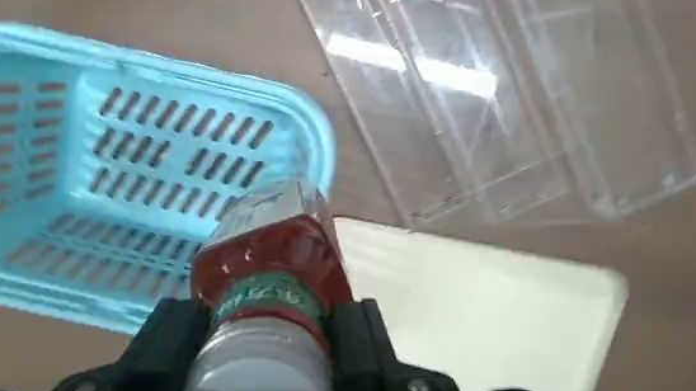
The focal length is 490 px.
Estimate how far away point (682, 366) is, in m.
0.60
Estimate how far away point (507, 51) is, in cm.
53.6
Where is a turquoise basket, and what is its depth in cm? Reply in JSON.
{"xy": [85, 161], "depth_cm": 57.0}
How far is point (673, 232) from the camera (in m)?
0.57
